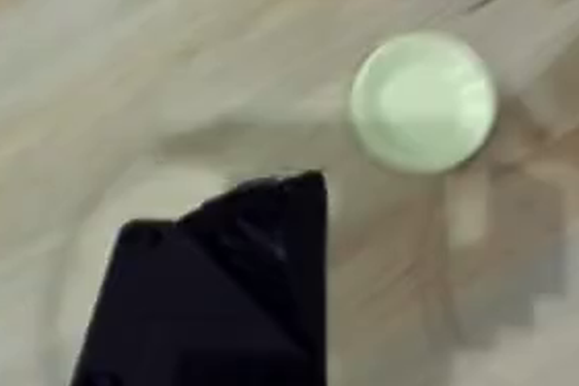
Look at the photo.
Query: Before the grasp: does the pale yellow-green plate fit within a 2 inches grip aperture?
Result: no
Query: From this vantage point, how far off is the pale yellow-green plate?
Result: around 16.8 inches
